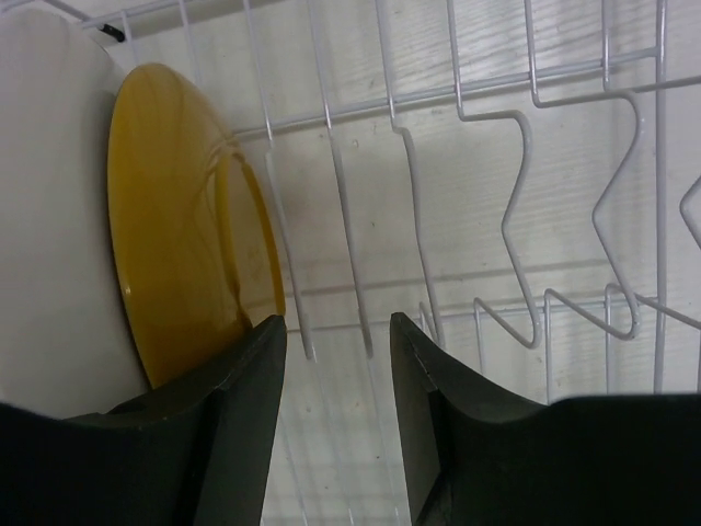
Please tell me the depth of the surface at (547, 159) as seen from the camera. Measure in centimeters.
21.0 cm.
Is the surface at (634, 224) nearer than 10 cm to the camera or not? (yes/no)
No.
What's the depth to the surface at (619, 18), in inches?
7.4 in.
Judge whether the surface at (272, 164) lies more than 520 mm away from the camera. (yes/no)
No.
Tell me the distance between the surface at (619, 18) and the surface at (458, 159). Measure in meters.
0.089 m.
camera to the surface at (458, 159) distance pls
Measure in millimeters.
217 mm.
